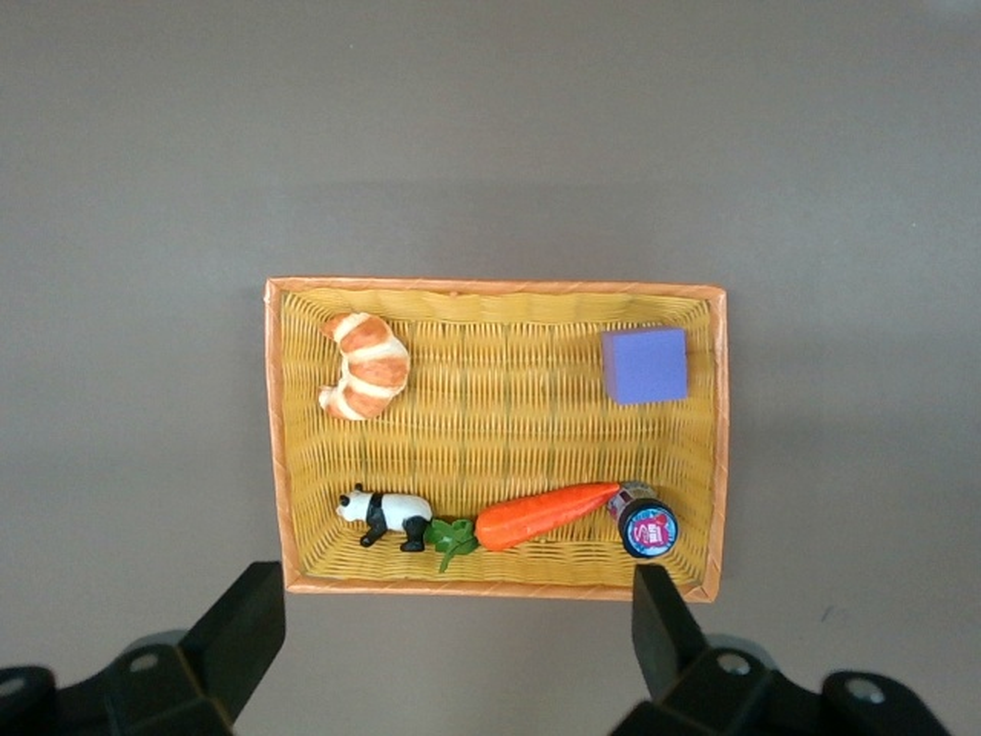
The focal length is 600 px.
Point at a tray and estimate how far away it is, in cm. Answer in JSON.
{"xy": [506, 414], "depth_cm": 57.5}
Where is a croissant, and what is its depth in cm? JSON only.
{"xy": [373, 353], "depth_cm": 52.4}
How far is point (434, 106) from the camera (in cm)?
54.9
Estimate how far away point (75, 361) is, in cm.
58.1
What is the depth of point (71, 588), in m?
0.609
